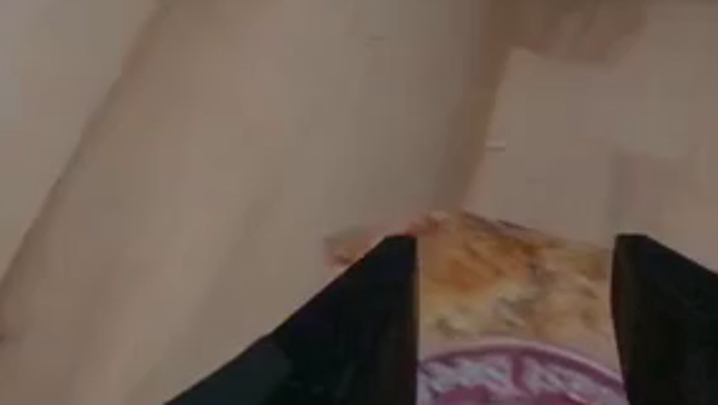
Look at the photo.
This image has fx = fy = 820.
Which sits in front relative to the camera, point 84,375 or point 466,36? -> point 84,375
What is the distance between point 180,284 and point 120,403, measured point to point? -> 3.8 centimetres
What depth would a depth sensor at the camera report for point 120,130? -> 29.1 centimetres
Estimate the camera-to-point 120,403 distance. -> 25.1 centimetres
